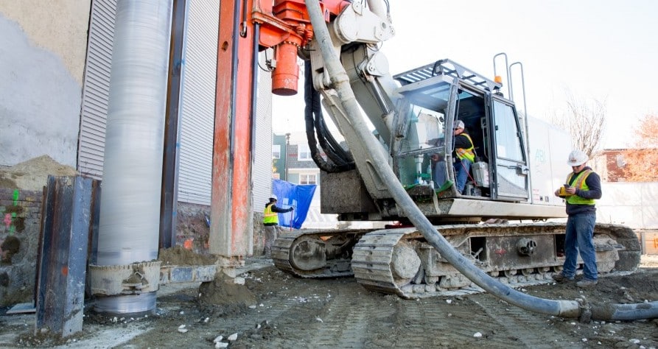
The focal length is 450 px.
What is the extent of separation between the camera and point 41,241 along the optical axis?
3.36m

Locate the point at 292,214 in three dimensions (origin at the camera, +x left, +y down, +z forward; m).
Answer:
(1.32, 1.47, 16.58)

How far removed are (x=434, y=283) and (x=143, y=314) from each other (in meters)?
3.40

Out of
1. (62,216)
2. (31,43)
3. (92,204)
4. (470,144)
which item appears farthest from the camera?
(470,144)

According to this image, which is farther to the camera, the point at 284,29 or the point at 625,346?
the point at 284,29

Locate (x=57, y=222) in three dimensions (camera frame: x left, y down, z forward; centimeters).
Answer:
(198, 35, 330)

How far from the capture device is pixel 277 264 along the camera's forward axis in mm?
7152

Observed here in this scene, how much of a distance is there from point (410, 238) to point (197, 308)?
8.77 feet

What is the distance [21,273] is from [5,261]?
0.20 metres

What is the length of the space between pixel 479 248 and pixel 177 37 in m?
4.82

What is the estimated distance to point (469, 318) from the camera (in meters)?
4.26

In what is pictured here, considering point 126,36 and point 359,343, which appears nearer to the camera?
point 359,343

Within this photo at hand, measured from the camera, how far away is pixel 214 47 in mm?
10734

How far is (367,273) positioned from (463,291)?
129 cm

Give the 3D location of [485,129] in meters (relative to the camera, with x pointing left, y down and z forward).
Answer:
(-2.32, -0.66, 6.68)

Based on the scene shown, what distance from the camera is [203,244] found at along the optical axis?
374 inches

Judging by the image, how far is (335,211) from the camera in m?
6.86

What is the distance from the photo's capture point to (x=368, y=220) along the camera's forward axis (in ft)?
22.0

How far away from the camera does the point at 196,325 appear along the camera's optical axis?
147 inches

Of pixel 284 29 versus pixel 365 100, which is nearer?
pixel 284 29

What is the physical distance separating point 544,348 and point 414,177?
3.03 meters

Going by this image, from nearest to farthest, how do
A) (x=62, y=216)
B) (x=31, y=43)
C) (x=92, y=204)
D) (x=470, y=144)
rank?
(x=62, y=216), (x=92, y=204), (x=31, y=43), (x=470, y=144)

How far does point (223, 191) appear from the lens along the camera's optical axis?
4402 millimetres
